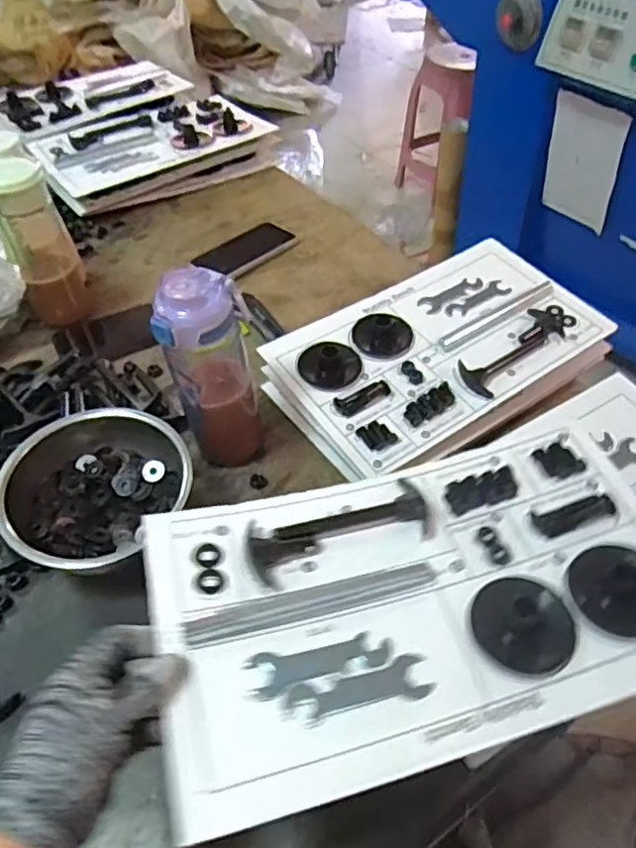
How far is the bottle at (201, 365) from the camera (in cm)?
61.3
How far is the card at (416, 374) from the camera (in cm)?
73.4
